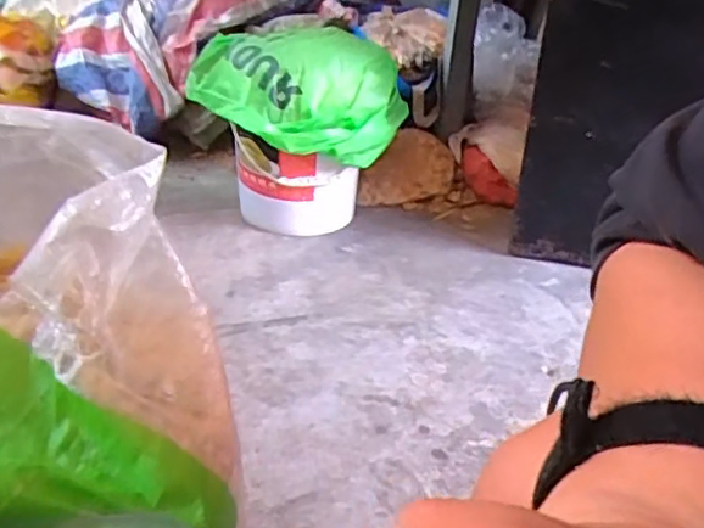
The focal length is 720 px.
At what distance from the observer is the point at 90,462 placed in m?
0.316

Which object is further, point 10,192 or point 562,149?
point 562,149

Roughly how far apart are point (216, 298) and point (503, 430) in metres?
0.524

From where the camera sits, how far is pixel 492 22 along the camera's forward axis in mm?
1950

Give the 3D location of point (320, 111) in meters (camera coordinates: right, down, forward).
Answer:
(-0.054, -0.264, 1.236)

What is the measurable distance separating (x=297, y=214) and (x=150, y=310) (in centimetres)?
104.3

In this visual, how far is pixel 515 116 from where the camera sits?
1.680 m

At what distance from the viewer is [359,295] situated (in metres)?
1.259

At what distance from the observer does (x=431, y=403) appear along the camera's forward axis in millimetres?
1020

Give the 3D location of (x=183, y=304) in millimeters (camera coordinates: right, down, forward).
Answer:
(-86, 21, 366)

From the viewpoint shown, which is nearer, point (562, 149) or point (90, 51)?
point (562, 149)

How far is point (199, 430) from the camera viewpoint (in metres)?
0.338

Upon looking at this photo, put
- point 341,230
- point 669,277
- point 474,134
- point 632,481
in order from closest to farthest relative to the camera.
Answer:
point 632,481 → point 669,277 → point 341,230 → point 474,134

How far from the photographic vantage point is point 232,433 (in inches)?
13.58

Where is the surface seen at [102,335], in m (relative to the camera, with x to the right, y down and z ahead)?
(-0.114, 0.033, 0.327)

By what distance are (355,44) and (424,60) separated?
0.340m

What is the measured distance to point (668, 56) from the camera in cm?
122.3

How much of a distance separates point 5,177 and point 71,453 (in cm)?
16.2

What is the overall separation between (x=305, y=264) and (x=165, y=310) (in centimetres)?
96.1

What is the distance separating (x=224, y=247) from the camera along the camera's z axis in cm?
134.7

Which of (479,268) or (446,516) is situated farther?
(479,268)

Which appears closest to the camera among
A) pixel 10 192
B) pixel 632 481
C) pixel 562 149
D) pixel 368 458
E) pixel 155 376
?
pixel 632 481

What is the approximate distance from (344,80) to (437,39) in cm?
51.3
